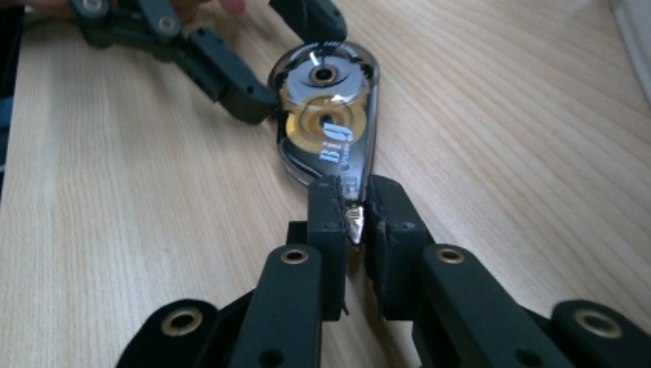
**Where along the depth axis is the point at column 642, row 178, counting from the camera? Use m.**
I'd say 0.116 m.

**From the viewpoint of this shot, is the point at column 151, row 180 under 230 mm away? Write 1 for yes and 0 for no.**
1

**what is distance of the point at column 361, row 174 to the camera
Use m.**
Depth: 0.097 m.

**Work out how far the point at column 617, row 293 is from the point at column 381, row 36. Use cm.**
About 14.9 cm apart.

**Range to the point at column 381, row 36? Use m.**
Looks like 0.178 m.

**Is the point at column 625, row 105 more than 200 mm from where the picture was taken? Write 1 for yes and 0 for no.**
0

